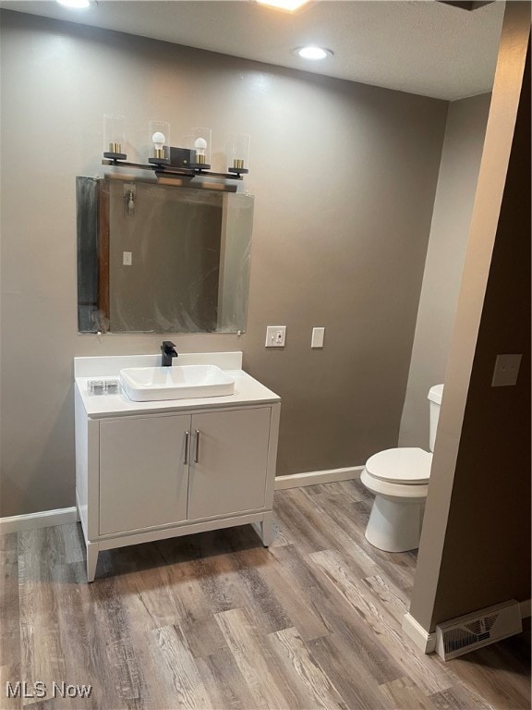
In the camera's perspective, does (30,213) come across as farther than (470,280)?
Yes

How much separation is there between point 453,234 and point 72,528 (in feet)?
8.68

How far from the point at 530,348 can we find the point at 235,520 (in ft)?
5.01

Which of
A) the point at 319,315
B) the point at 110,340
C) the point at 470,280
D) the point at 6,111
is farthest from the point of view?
the point at 319,315

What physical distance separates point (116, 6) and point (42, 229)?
952mm

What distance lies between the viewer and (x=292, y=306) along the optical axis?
2.96m

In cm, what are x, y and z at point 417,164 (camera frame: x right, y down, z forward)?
(89, -112, 306)

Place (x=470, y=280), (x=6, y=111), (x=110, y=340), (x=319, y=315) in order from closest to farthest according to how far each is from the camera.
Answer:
(x=470, y=280) → (x=6, y=111) → (x=110, y=340) → (x=319, y=315)

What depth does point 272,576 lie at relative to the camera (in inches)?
95.1

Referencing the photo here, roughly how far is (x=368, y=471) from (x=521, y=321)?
115 centimetres

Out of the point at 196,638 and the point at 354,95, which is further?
the point at 354,95

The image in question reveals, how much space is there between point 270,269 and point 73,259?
1.01 m

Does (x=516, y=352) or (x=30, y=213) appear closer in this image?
(x=516, y=352)

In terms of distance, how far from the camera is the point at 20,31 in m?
2.14

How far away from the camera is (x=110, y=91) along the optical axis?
2322 millimetres

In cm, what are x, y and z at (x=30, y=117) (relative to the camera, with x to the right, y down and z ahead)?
(-101, -101, 222)

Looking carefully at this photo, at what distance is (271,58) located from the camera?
2.49 meters

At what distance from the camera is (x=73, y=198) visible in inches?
93.1

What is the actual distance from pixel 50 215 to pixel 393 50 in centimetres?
168

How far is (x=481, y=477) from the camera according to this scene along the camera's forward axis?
1944 millimetres

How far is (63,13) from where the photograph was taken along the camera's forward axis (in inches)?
83.0

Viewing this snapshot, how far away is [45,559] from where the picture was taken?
7.86 ft

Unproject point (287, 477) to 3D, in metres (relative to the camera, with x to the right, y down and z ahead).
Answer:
(0.13, 0.76, 3.22)
